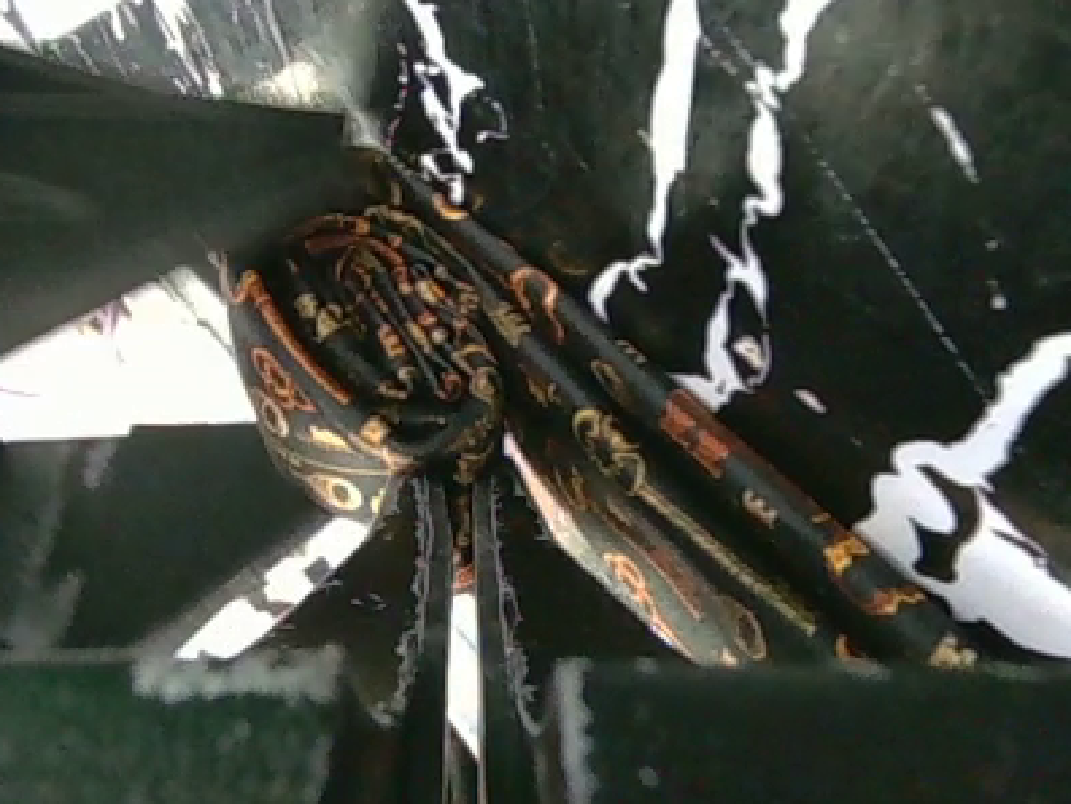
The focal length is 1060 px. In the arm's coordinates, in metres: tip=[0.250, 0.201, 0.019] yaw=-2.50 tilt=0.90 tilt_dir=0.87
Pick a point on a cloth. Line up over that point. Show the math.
Cloth: at (403, 343)
Where the gripper would land: (515, 433)
Error right in the picture ≈ -0.016 m
Error up in the picture ≈ 0.013 m
Picture right, in the arm's axes = (cos(yaw), sin(yaw)) = (cos(-2.50), sin(-2.50)) = (-0.801, -0.598)
Picture up, in the arm's axes = (-sin(yaw), cos(yaw)) = (0.598, -0.801)
Move = error right × picture right + error up × picture up = -0.016 × (-0.801, -0.598) + 0.013 × (0.598, -0.801) = (0.021, -0.001) m
Target = tip + move = (0.250, 0.201) + (0.021, -0.001) = (0.271, 0.200) m
Distance to move = √(0.021² + (-0.001)²) = 0.021 m
Lined up before moving (within 0.02 m)? 0.021 ≥ 0.02, so no
